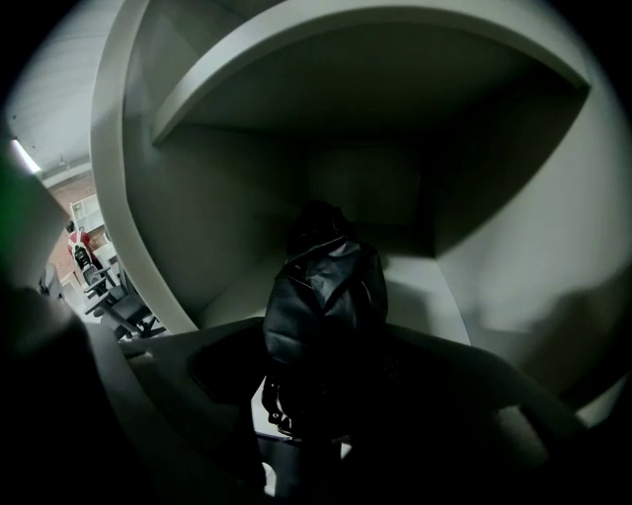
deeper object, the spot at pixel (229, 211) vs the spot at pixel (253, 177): The spot at pixel (253, 177).
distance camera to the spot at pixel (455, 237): 14.8 cm.
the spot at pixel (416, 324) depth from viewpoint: 12.0 cm.
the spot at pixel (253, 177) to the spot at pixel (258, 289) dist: 16.8 cm.
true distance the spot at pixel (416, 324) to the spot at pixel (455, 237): 12.1 cm.
